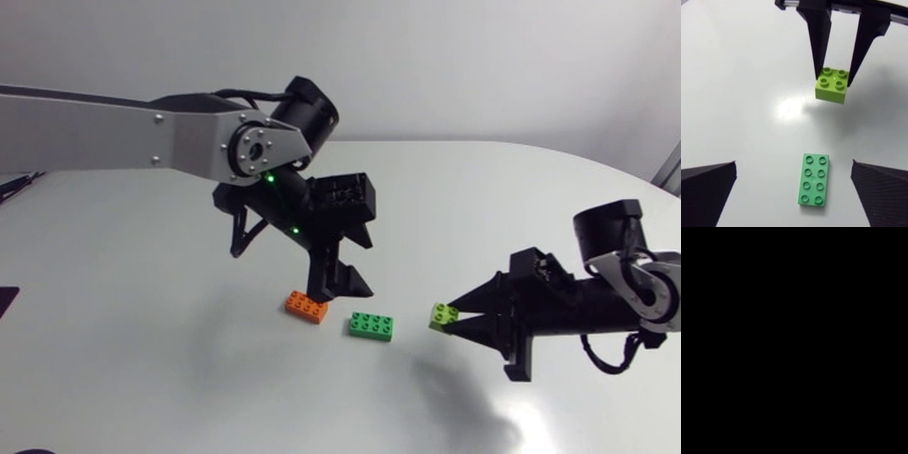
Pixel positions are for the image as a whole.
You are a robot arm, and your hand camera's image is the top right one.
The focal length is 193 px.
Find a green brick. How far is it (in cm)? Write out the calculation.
Pixel: (814, 180)
Opposite edges: (800, 178), (826, 181)
Size in the image = √((826 − 800)² + (181 − 178)²) = 26 px
True size ≈ 3.1 cm
Depth = focal length × true size ÷ size in the image = 193 × 3.1 ÷ 26 = 23.0 cm
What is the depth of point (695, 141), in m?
0.289
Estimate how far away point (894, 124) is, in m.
0.251
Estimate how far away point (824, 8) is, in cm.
17.0
